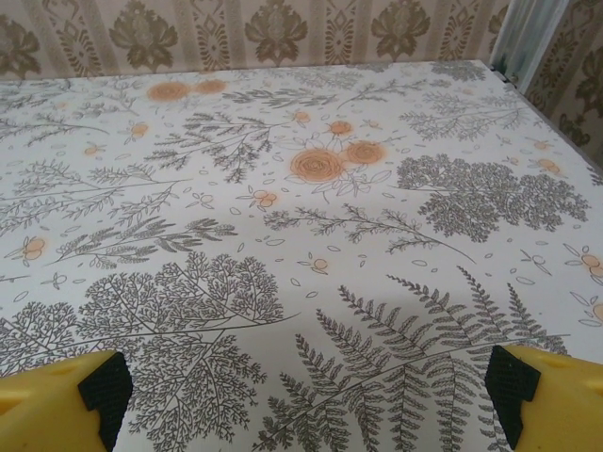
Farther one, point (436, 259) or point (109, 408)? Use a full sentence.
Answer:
Checking point (436, 259) against point (109, 408), the farther from the camera turns out to be point (436, 259).
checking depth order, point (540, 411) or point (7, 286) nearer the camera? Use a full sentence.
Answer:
Of point (540, 411) and point (7, 286), nearest the camera position is point (540, 411).
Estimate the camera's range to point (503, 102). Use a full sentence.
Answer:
Point (503, 102) is at a depth of 13.9 inches.
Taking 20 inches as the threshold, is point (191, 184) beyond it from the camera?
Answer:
no
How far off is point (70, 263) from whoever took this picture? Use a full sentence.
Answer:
In this image, the depth of point (70, 263) is roughly 8.5 inches.
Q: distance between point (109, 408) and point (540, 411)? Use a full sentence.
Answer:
Point (540, 411) lies at a distance from point (109, 408) of about 3.8 inches.
